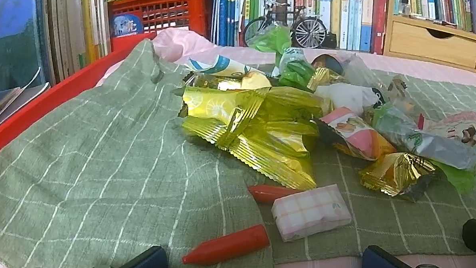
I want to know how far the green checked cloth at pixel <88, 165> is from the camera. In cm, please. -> 20.8 centimeters
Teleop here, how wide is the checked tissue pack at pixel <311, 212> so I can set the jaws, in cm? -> 2.5 centimeters
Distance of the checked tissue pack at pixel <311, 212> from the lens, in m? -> 0.162 meters
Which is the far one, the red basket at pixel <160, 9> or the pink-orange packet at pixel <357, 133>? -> the red basket
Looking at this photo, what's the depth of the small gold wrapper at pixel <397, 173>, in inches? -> 7.3 inches
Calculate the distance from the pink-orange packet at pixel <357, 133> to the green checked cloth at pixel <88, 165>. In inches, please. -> 7.9 inches
